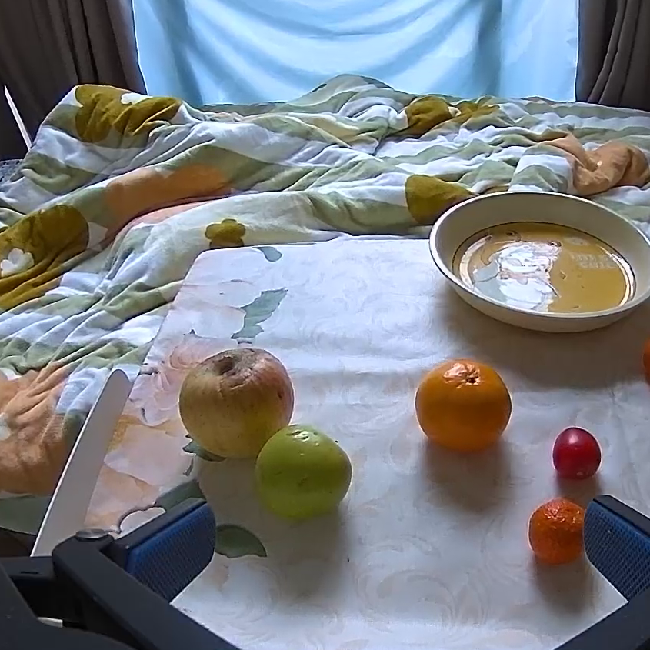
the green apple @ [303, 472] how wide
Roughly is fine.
5 centimeters
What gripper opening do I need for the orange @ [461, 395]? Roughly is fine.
6 centimeters
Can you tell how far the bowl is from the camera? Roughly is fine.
51 centimeters
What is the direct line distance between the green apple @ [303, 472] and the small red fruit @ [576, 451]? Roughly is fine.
15 centimeters
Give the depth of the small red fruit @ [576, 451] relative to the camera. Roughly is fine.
32 centimeters
